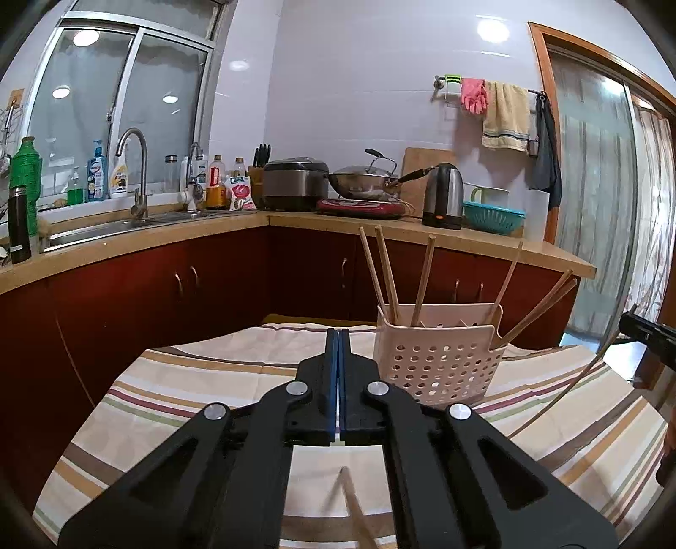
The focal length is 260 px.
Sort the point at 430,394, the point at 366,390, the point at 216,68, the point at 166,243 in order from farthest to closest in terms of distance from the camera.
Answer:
the point at 216,68, the point at 166,243, the point at 430,394, the point at 366,390

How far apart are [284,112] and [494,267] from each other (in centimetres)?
151.0

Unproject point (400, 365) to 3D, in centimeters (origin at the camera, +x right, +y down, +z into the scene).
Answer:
(7.0, 10.5, 27.8)

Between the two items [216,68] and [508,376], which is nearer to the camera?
[508,376]

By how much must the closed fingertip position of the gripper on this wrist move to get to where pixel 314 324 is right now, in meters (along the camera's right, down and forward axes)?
(-0.053, 0.081, 0.442)

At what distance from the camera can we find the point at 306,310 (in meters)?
0.967

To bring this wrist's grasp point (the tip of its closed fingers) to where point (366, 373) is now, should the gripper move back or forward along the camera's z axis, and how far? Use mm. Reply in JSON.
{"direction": "back", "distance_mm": 41}

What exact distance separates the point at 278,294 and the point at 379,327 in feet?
2.541

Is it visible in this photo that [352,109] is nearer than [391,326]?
No

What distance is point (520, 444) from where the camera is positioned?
22.7 cm

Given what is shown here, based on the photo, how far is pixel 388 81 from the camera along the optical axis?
110.5cm

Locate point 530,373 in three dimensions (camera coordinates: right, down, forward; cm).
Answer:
(36.2, 19.1, 36.8)

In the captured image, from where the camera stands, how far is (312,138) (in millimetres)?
1385

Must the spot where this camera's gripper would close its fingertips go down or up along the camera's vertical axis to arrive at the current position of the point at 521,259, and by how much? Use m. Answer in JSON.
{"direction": "up", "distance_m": 0.073}

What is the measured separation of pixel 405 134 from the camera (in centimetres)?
116.0

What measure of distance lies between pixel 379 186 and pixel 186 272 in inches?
29.06

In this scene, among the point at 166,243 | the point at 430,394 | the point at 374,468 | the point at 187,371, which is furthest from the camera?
the point at 166,243

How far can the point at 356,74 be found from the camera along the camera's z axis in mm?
1167

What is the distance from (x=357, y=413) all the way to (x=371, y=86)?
152.9 cm

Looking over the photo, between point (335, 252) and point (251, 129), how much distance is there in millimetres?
1151

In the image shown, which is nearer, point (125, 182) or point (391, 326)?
point (391, 326)

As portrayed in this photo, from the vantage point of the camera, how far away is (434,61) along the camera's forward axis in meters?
0.961

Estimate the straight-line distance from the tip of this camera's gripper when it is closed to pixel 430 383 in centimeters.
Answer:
21.9

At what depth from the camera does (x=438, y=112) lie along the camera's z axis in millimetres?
1054

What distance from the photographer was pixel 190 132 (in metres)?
1.180

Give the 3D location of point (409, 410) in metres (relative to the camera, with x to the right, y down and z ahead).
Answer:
(0.020, 0.040, 0.066)

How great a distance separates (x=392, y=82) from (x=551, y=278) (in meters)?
1.210
